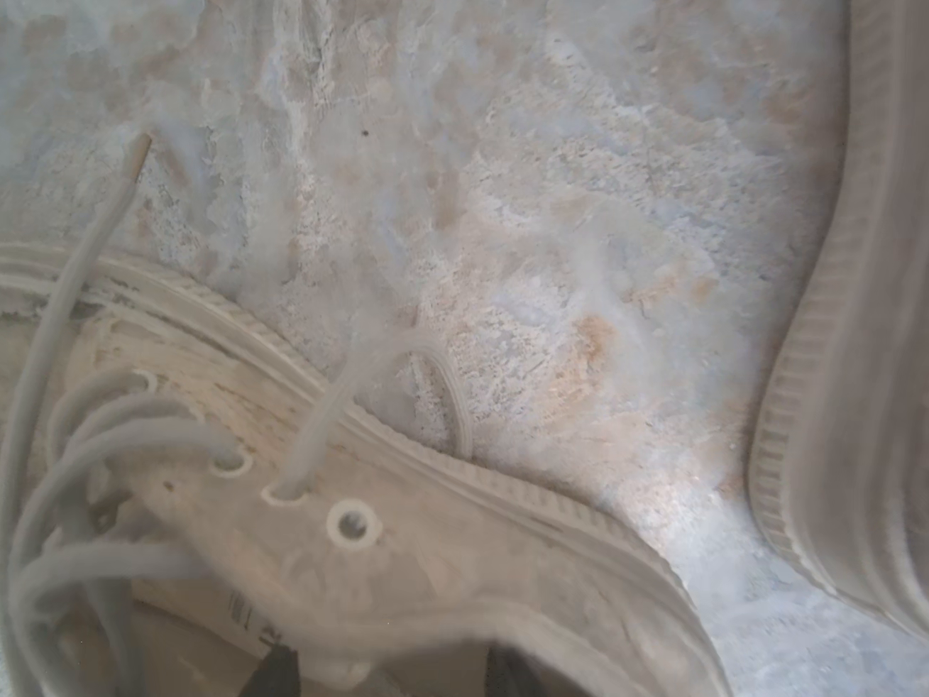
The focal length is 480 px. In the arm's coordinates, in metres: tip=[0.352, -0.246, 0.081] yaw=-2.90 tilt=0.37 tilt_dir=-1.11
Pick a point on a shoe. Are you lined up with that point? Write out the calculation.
Shoe: at (924, 485)
Going straight down, the gripper lands at: (412, 528)
Offset right in the image ≈ 0.107 m
Offset up in the image ≈ 0.032 m
Image right, in the arm's axes = (cos(yaw), sin(yaw)) = (cos(-2.90), sin(-2.90)) = (-0.971, -0.239)
Image up, in the arm's axes = (-sin(yaw), cos(yaw)) = (0.239, -0.971)
Move = offset right · image right + offset up · image up = 0.107 · (-0.971, -0.239) + 0.032 · (0.239, -0.971) = (-0.096, -0.057) m
Goal = tip + move = (0.352, -0.246) + (-0.096, -0.057) = (0.256, -0.303) m
Length of the move = √((-0.096)² + (-0.057)²) = 0.112 m
Lined up (within 0.02 m)? 0.112 ≥ 0.02, so no
